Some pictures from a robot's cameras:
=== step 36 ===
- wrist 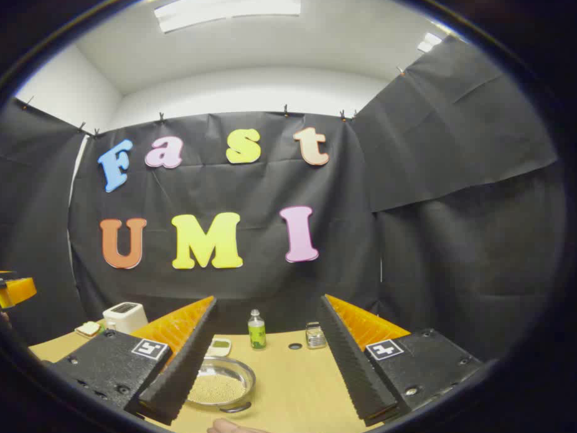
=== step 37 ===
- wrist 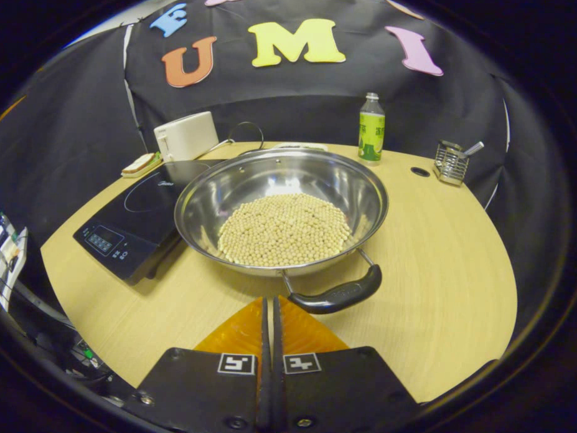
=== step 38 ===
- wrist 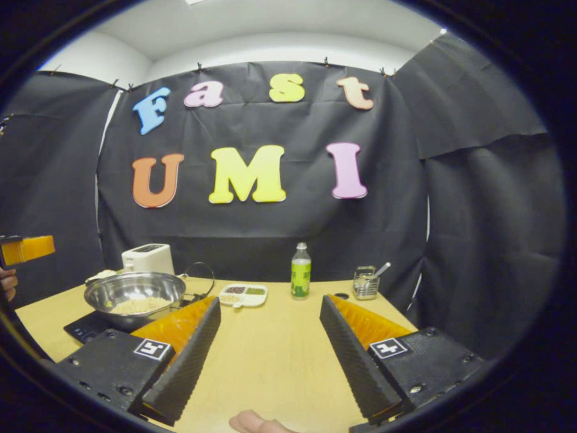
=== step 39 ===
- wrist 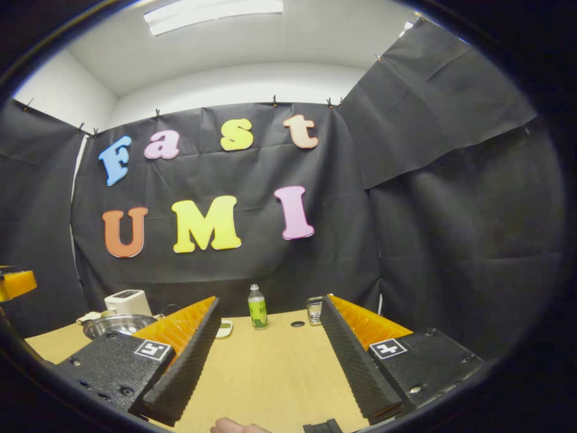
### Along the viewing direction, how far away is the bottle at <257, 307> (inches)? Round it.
25 in

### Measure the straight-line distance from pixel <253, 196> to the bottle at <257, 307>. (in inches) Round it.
25 in

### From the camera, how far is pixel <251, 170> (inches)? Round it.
43 in

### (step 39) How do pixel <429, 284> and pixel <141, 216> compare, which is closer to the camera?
Pixel <429, 284>

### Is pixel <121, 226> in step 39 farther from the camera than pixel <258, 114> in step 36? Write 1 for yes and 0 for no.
0

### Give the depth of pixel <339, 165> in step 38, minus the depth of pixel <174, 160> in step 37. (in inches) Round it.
15 in

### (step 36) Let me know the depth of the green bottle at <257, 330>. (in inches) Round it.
24 in

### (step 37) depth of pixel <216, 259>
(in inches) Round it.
6 in

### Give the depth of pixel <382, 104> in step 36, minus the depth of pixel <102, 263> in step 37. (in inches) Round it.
27 in

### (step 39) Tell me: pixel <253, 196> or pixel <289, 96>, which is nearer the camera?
Pixel <253, 196>

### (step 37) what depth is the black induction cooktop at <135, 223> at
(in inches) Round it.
9 in

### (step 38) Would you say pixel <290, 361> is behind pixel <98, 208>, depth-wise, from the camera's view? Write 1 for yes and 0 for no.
0

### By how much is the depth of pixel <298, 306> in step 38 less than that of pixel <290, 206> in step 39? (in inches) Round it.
19 in

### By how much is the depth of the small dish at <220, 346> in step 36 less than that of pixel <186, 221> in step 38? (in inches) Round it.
10 in

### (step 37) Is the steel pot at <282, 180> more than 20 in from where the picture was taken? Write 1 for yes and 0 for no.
0

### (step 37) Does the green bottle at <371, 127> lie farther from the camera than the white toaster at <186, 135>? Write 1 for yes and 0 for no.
0

